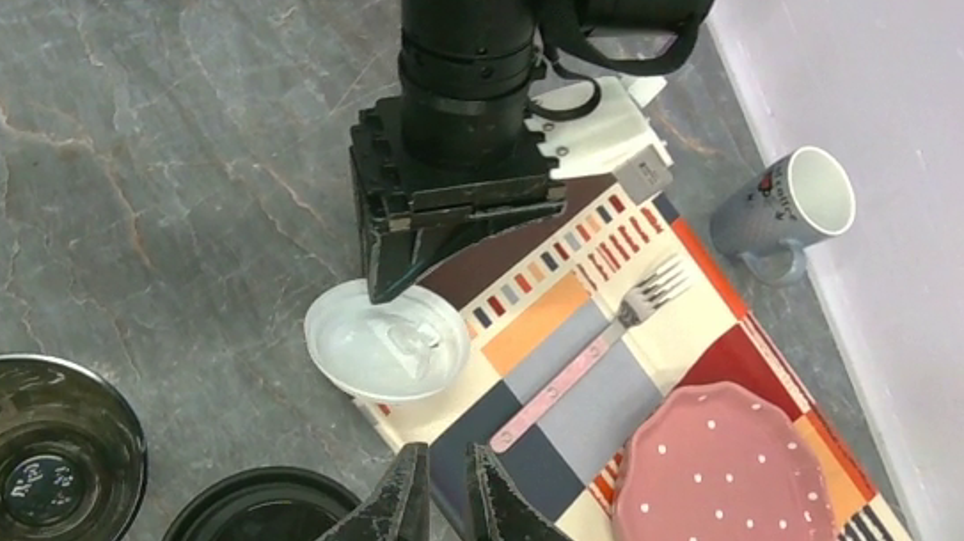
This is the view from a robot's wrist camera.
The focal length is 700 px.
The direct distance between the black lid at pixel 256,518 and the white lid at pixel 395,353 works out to 173 millimetres.
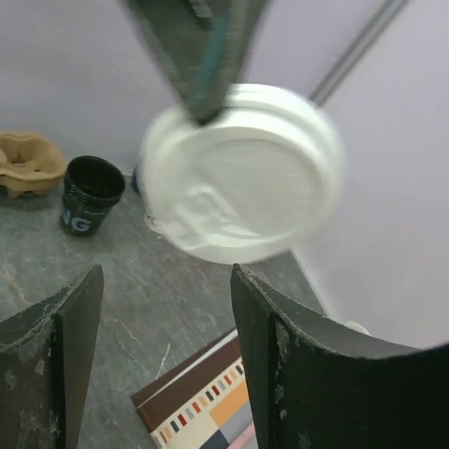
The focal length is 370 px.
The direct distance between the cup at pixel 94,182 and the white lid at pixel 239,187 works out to 443 millimetres.
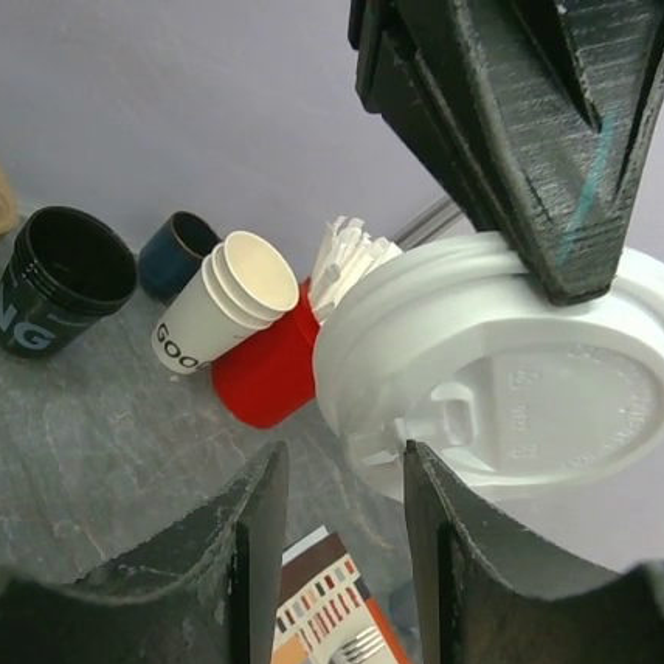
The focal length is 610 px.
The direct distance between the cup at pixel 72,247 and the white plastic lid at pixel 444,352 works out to 451 millimetres.
